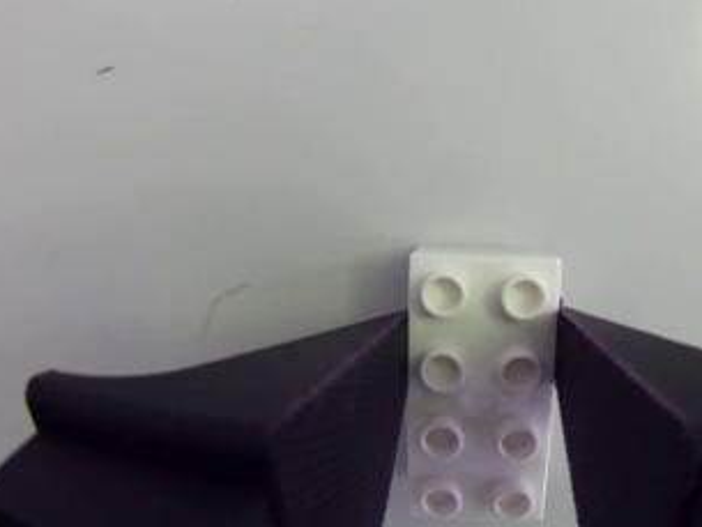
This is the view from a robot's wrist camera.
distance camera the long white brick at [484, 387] About 4.4 in.
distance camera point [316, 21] About 5.0 in.
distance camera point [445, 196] About 4.9 in.
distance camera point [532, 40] About 4.5 in.
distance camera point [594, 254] About 4.7 in.
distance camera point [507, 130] About 4.7 in.
